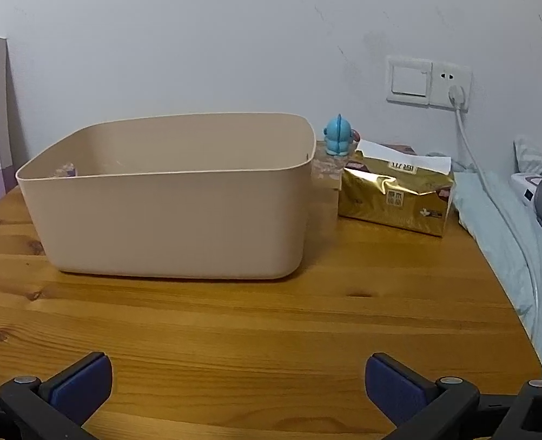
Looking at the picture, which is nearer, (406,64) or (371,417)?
(371,417)

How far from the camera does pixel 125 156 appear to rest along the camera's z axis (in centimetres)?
52.2

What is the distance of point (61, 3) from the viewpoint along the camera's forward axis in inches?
26.05

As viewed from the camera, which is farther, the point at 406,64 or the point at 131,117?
the point at 131,117

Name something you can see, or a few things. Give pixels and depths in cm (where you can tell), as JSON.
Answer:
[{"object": "gold foil packet", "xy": [400, 202], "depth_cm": 45.4}, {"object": "small blue figurine", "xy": [340, 135], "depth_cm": 68.5}, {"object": "cable", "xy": [454, 89]}]

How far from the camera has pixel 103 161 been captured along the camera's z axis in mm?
519

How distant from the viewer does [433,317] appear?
338mm

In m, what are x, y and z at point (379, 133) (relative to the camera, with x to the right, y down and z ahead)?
(0.216, -0.174, 0.774)

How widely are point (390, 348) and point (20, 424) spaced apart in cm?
29.3

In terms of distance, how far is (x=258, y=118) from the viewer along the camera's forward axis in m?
0.495

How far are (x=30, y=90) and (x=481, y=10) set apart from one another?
3.116 feet

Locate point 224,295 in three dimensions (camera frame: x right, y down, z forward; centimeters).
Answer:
(-4.3, 7.0, 36.8)

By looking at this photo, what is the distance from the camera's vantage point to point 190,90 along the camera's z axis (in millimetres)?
753

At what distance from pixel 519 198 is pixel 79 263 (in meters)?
0.579

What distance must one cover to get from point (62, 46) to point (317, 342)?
0.769m

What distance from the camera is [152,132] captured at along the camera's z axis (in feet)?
1.670

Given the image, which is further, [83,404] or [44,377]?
[44,377]

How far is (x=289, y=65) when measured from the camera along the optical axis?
724 mm
